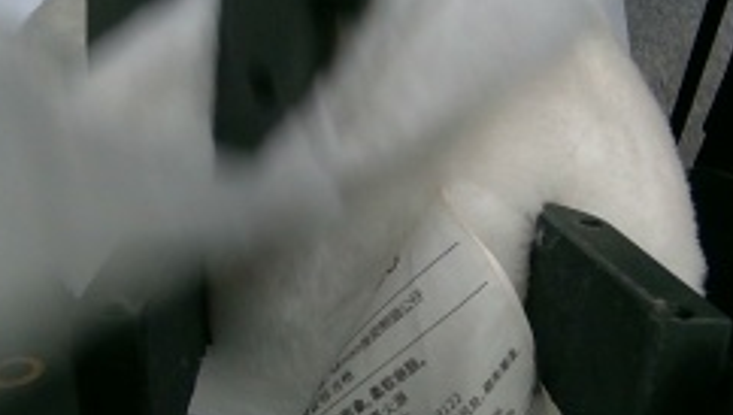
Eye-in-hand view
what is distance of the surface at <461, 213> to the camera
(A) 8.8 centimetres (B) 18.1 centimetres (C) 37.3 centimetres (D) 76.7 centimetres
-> (A)
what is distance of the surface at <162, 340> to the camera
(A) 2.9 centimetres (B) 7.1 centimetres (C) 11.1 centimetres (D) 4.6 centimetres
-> (B)
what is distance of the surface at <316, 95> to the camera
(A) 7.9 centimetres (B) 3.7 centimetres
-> (A)
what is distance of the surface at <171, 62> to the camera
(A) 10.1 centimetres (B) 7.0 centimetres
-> (B)
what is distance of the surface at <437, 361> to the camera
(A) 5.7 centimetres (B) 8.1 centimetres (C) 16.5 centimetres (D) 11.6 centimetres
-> (B)
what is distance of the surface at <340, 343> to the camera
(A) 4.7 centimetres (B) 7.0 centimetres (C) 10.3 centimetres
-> (C)
